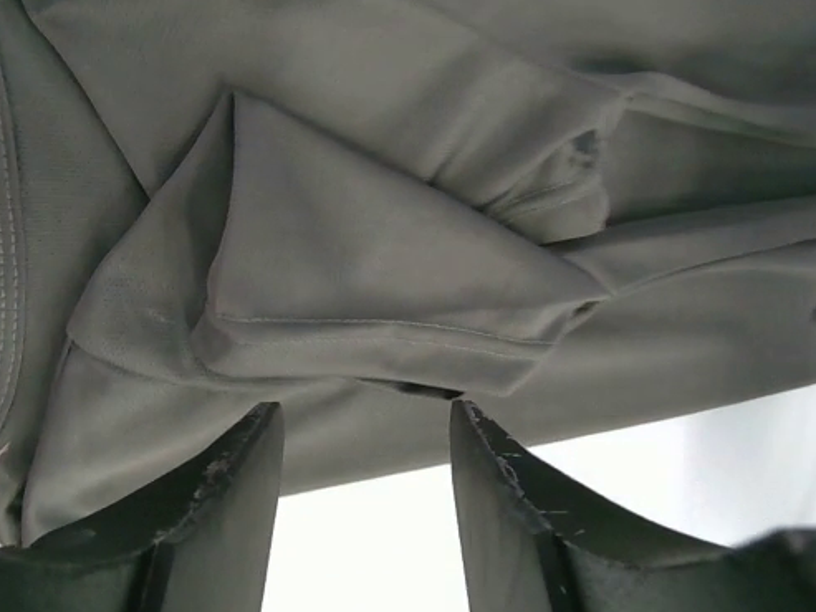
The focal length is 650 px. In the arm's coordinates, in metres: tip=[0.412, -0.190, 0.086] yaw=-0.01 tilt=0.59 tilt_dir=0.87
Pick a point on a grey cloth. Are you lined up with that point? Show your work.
Grey cloth: pixel (561, 182)
Where the gripper would land: (307, 334)
Offset right in the picture ≈ 0.097 m
Offset up in the picture ≈ 0.030 m
Picture right, in the arm's axes = (cos(yaw), sin(yaw)) = (cos(-0.01), sin(-0.01)) = (1.000, -0.010)
Picture up, in the arm's axes = (-sin(yaw), cos(yaw)) = (0.010, 1.000)
Move = offset right · picture right + offset up · picture up = 0.097 · (1.000, -0.010) + 0.030 · (0.010, 1.000) = (0.097, 0.029) m
New position = tip + move = (0.412, -0.190) + (0.097, 0.029) = (0.509, -0.161) m
Length of the move = √(0.097² + 0.029²) = 0.101 m
Lined up (within 0.02 m)? 0.101 ≥ 0.02, so no
